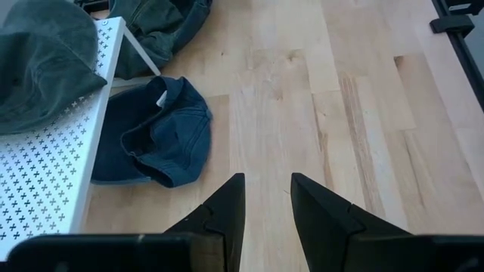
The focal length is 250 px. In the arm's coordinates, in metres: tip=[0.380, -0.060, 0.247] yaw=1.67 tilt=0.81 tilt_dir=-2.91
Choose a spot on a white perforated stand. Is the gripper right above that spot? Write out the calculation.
White perforated stand: pixel (48, 155)
Where the gripper would land: (278, 231)
Error right in the image ≈ -0.252 m
Error up in the image ≈ 0.073 m
Image right, in the arm's axes = (cos(yaw), sin(yaw)) = (cos(1.67), sin(1.67)) = (-0.099, 0.995)
Image up, in the arm's axes = (-sin(yaw), cos(yaw)) = (-0.995, -0.099)
Move = error right × image right + error up × image up = -0.252 × (-0.099, 0.995) + 0.073 × (-0.995, -0.099) = (-0.048, -0.258) m
Goal = tip + move = (0.380, -0.060) + (-0.048, -0.258) = (0.332, -0.318) m
Length of the move = √((-0.048)² + (-0.258)²) = 0.262 m
Lined up (within 0.02 m)? 0.262 ≥ 0.02, so no
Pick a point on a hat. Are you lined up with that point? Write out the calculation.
Hat: pixel (155, 134)
Where the gripper would land: (278, 231)
Error right in the image ≈ -0.192 m
Error up in the image ≈ 0.152 m
Image right, in the arm's axes = (cos(yaw), sin(yaw)) = (cos(1.67), sin(1.67)) = (-0.099, 0.995)
Image up, in the arm's axes = (-sin(yaw), cos(yaw)) = (-0.995, -0.099)
Move = error right × image right + error up × image up = -0.192 × (-0.099, 0.995) + 0.152 × (-0.995, -0.099) = (-0.132, -0.206) m
Goal = tip + move = (0.380, -0.060) + (-0.132, -0.206) = (0.248, -0.266) m
Length of the move = √((-0.132)² + (-0.206)²) = 0.245 m
Lined up (within 0.02 m)? 0.245 ≥ 0.02, so no
